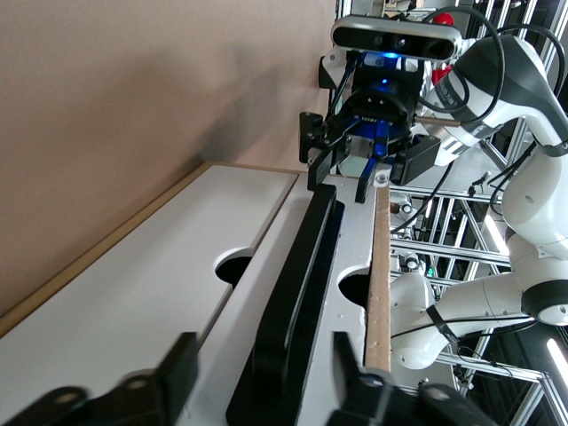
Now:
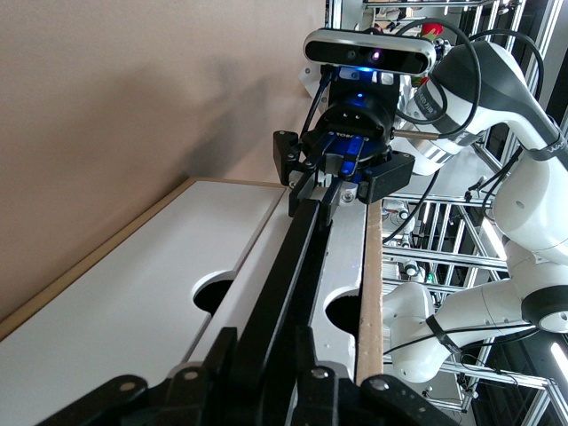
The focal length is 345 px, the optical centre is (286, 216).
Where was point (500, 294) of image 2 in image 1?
[500, 286]
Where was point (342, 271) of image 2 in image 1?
[353, 251]
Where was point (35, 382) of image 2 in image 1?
[77, 339]
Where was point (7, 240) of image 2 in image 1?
[48, 212]
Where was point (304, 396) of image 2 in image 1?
on the gripper
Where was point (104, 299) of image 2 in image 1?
[132, 270]
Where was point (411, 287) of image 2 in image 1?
[412, 278]
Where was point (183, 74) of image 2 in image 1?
[202, 62]
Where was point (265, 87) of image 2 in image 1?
[277, 76]
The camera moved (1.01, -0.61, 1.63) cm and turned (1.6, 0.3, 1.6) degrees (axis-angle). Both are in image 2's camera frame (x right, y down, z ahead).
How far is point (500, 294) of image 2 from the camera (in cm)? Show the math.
Same point in image 1: (500, 286)
Lens distortion: small
With the camera's turn undone = (500, 286) rotated by (-1.6, -0.3, -1.6) degrees = (501, 290)
Shift in y = 290 - 294 = -4 px, too small to triangulate
Depth: about 64.8 cm
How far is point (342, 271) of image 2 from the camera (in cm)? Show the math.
Same point in image 1: (353, 251)
Lens distortion: small
With the camera's turn undone = (353, 251) rotated by (-1.6, -0.3, -1.6) degrees = (352, 259)
Shift in y = 259 - 271 = -12 px
Pixels from centre = 259 - 216 = 43 px
Depth = (focal length * move down - pixels from centre * move ahead) / shift = (345 * (-0.61) - 43 * 1.63) / (-12) = (-210.45 - 70.09) / (-12) = -280.54 / (-12) = 23.4 cm
